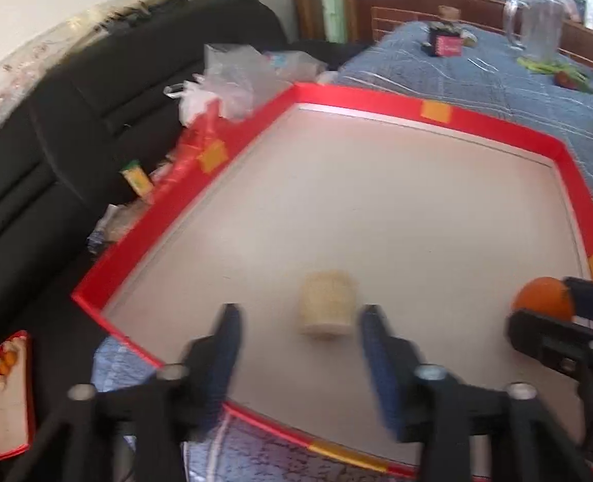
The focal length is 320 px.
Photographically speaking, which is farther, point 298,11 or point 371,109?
point 298,11

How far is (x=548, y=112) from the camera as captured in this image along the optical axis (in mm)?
273

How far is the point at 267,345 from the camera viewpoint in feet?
0.435

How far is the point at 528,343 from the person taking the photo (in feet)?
0.323

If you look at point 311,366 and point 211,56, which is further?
point 211,56

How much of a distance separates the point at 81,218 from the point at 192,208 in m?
0.727

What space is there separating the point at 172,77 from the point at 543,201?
0.999 meters

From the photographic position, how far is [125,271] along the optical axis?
0.149 m

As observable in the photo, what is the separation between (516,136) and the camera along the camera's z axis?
0.212 metres

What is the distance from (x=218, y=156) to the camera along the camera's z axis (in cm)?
20.2

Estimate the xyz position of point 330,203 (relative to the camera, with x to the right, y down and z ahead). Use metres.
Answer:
(0.020, -0.022, 0.190)

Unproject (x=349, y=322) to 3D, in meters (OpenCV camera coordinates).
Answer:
(0.021, 0.033, 0.125)

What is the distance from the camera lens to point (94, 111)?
697 millimetres

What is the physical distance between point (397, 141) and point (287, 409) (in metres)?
0.208

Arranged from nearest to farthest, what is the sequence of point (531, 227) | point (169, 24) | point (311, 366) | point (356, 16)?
point (311, 366), point (531, 227), point (169, 24), point (356, 16)

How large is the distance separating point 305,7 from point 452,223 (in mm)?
1466

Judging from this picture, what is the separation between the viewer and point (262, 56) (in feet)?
2.347
